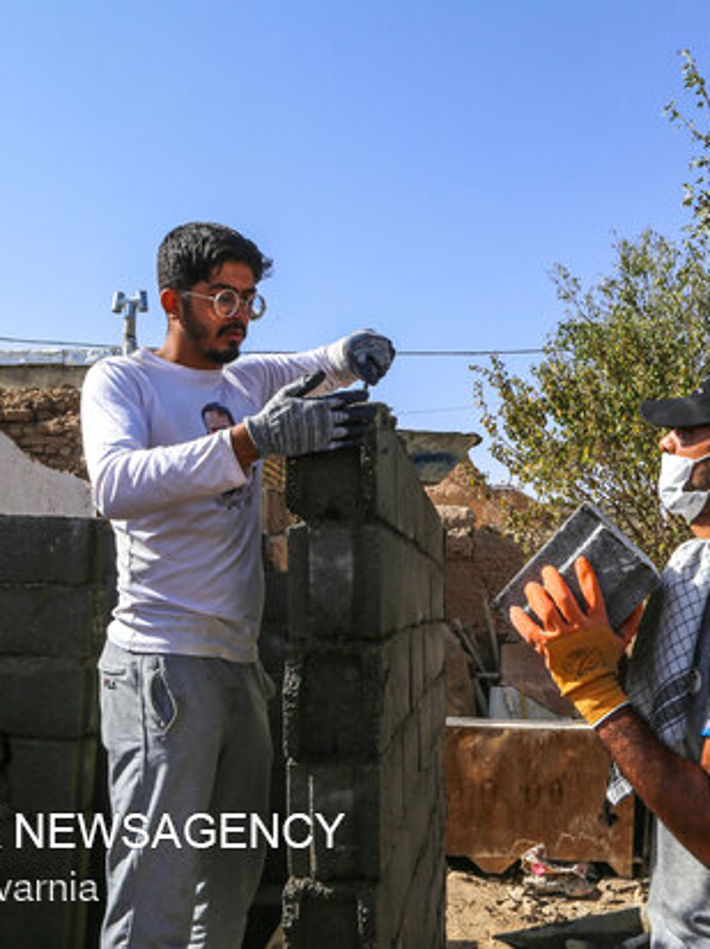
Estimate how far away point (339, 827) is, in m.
2.31
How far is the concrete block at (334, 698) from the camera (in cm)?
233.8
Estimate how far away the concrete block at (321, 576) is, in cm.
235.0
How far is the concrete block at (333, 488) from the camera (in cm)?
236.5
